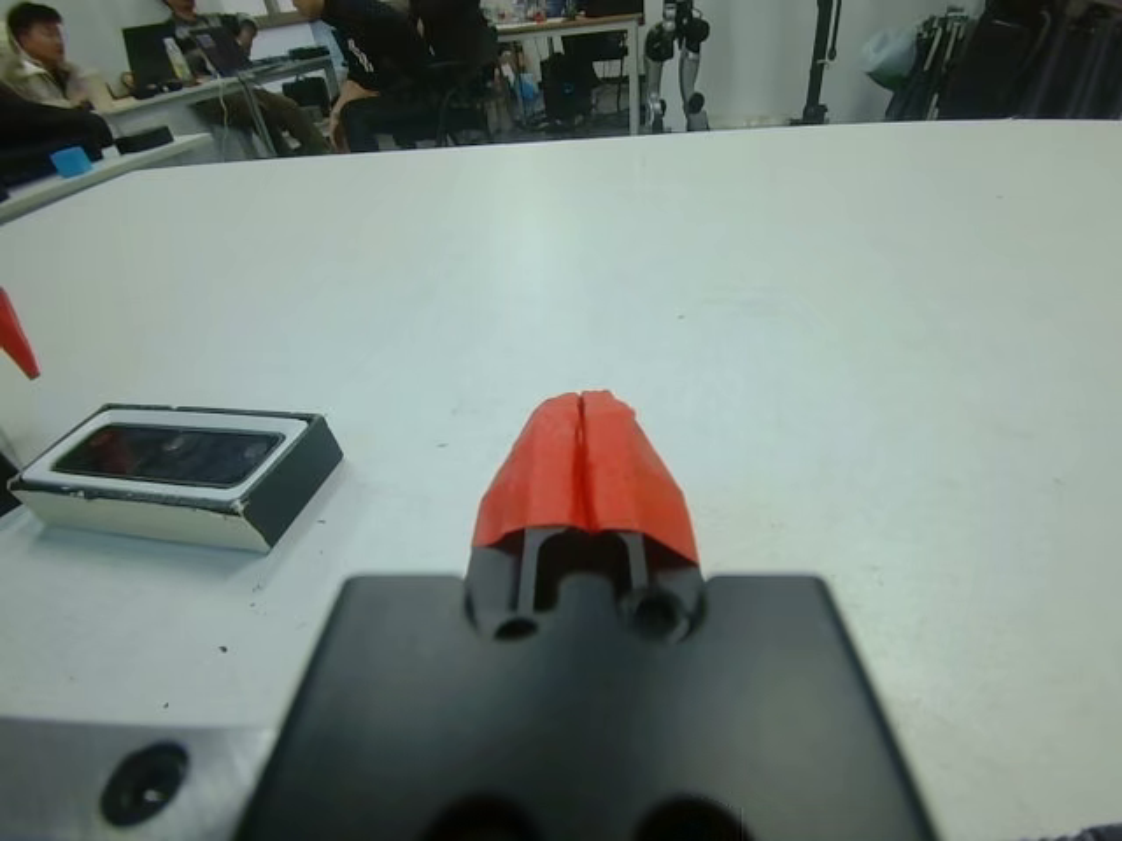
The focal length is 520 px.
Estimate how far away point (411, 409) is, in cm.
22.3
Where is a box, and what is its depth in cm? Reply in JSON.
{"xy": [216, 477], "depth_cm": 16.9}
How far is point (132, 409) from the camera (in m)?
0.207
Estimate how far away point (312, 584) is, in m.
0.157
